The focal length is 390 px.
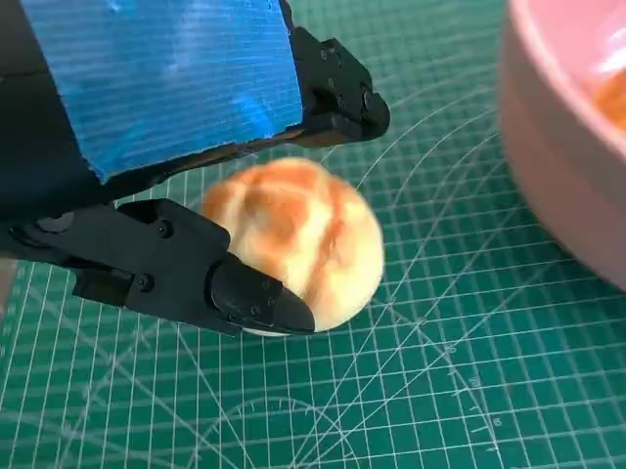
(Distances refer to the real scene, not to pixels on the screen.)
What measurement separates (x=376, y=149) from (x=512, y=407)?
0.137 meters

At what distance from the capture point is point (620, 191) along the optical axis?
0.314 ft

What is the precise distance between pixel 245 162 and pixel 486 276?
0.135 m

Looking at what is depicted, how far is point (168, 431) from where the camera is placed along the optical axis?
15.5cm

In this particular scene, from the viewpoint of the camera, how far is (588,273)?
0.170 meters

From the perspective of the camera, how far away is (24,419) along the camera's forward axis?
161 mm

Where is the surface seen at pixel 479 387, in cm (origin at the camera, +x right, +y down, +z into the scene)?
(6.8, 6.1, 15.3)

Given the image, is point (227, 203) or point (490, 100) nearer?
point (227, 203)

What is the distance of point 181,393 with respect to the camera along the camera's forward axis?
6.33 inches

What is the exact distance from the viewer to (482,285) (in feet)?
0.564

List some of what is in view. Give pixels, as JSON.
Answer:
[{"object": "bun", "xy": [304, 235]}]

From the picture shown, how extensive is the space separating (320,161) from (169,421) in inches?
5.60

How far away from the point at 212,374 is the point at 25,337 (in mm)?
93

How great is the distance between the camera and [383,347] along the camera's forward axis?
0.536 ft

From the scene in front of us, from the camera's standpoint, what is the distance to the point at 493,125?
0.211 m

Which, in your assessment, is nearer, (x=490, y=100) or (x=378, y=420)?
(x=378, y=420)

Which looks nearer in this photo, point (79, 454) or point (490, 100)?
point (79, 454)

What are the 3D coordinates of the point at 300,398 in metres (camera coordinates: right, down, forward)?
(-0.004, 0.066, 0.157)
